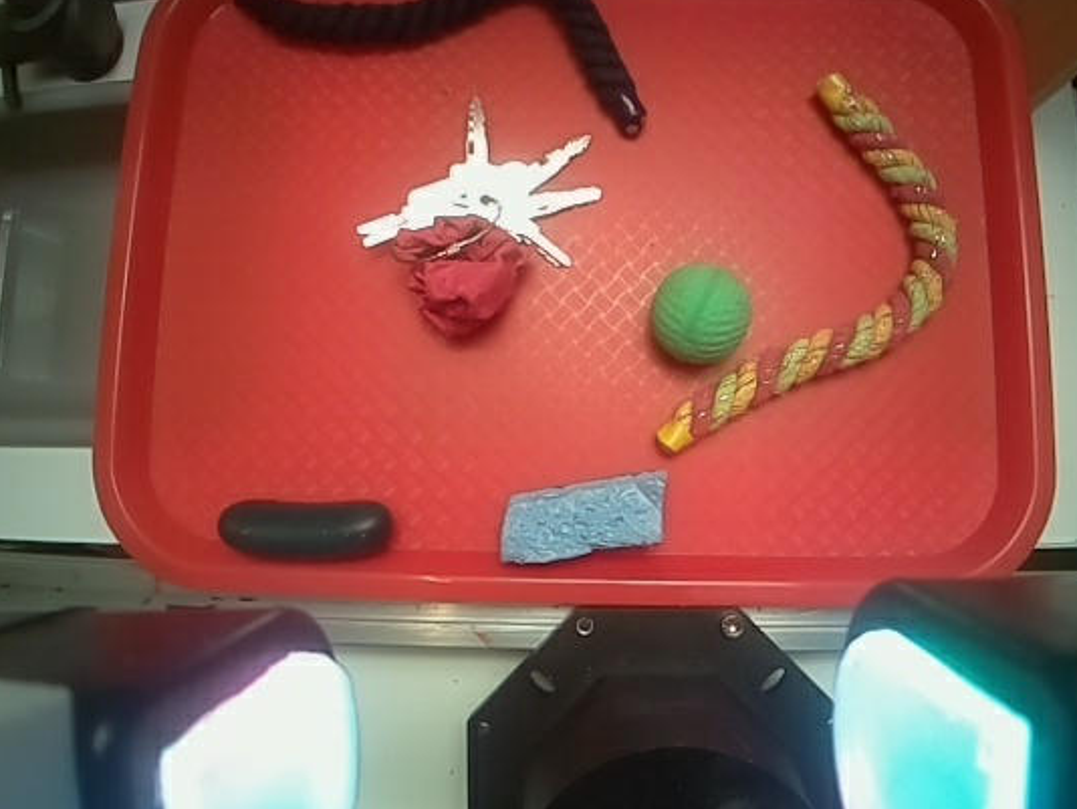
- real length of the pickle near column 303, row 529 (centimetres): 7.0
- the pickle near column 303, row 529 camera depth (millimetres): 264
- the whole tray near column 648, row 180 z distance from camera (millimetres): 298
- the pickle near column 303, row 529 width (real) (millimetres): 23
